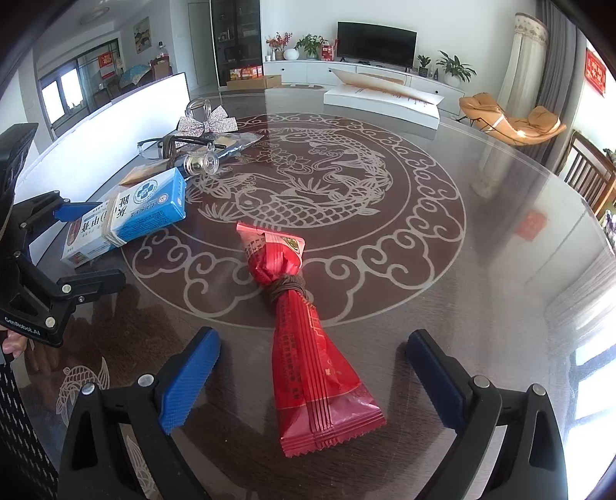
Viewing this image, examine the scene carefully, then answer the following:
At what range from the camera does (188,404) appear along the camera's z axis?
0.233 feet

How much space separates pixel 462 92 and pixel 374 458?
2.946 meters

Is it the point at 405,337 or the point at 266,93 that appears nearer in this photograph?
the point at 405,337

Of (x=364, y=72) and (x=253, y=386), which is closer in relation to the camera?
(x=253, y=386)

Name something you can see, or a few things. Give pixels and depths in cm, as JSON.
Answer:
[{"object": "desk", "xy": [481, 269], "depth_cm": 14.5}, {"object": "red snack packet", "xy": [308, 346], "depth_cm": 8.9}]

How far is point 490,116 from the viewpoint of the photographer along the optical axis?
1.080 metres

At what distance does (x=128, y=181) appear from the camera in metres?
0.200

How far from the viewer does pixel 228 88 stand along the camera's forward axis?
2276 mm

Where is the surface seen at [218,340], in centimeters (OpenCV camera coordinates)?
(-4.8, 3.9, 11.1)

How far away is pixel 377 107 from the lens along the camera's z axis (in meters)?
0.331

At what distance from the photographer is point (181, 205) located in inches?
6.04

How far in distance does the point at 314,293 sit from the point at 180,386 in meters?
0.088

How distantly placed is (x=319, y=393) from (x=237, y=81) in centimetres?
325.8

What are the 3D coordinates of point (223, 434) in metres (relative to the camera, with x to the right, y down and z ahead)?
(-0.043, 0.082, 0.087)

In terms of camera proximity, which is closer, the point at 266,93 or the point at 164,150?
the point at 164,150

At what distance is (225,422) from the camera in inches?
3.58

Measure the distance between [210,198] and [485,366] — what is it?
0.242 m

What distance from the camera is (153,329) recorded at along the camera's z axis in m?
0.118
